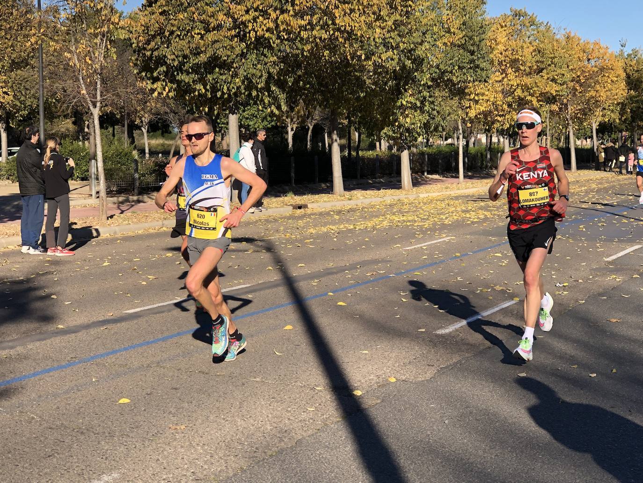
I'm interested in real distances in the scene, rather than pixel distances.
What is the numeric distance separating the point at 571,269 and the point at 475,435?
6891mm

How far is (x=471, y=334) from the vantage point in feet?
23.5

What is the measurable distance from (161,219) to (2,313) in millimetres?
10380

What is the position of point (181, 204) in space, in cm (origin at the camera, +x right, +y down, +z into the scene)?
(-165, -44, 873)

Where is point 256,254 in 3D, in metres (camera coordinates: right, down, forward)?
(-1.12, 0.22, 12.84)

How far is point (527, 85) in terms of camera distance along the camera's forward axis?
127ft

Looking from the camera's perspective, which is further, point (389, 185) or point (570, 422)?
point (389, 185)

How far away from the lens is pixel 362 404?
5.19 meters

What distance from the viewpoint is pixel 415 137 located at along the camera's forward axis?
103 ft

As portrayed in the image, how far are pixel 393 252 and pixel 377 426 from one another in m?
8.18

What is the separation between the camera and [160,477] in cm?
402

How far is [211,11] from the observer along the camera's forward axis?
786 inches

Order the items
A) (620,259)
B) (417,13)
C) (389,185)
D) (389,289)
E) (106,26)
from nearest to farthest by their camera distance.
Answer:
1. (389,289)
2. (620,259)
3. (106,26)
4. (417,13)
5. (389,185)

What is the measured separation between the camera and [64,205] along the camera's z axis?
1320cm

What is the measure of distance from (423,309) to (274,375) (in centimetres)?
286

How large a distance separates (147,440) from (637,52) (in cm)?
7194

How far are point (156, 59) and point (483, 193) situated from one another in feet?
52.6

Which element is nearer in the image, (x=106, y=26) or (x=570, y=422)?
(x=570, y=422)

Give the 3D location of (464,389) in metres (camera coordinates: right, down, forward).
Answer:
(1.06, 1.10, 5.50)

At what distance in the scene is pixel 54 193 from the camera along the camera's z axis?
1316 centimetres

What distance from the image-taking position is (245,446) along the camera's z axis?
4.43 metres

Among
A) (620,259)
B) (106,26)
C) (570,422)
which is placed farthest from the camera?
(106,26)

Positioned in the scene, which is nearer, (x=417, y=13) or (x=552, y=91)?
(x=417, y=13)
